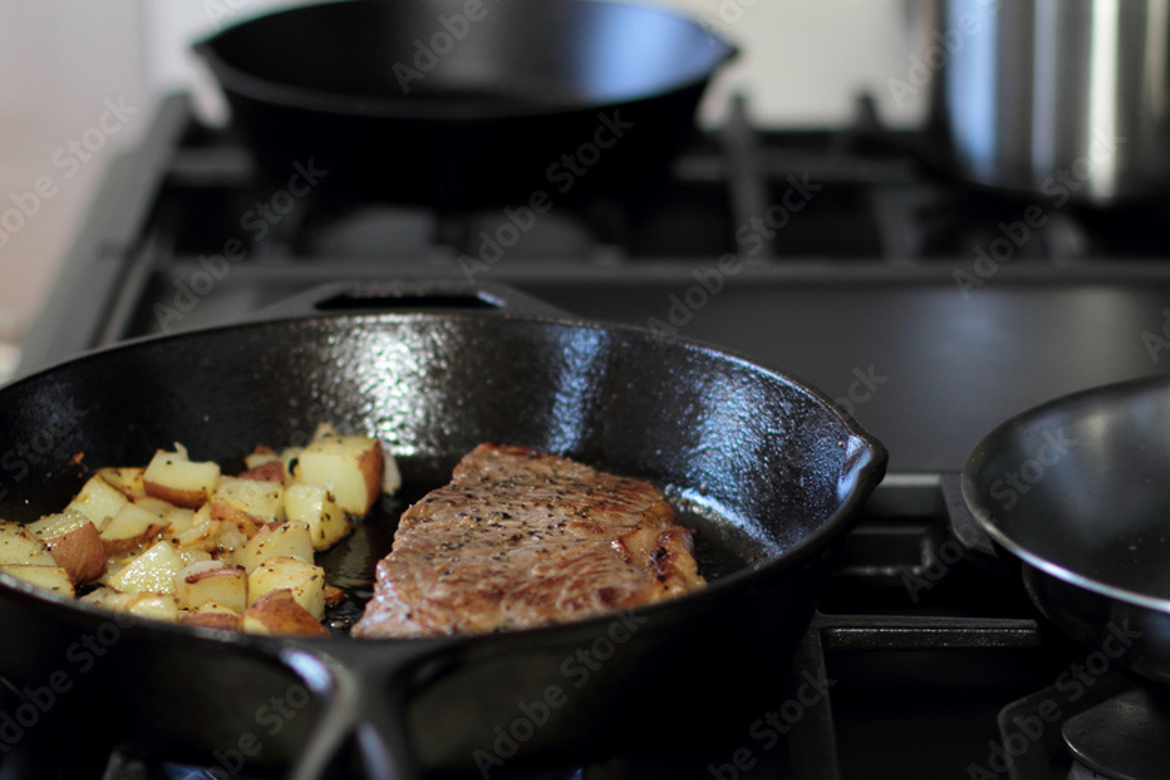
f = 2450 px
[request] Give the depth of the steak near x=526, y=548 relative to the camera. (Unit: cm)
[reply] About 78 centimetres
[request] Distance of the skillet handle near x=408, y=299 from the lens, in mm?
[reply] About 934 millimetres
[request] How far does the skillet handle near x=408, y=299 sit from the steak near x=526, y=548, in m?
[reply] About 0.19 metres
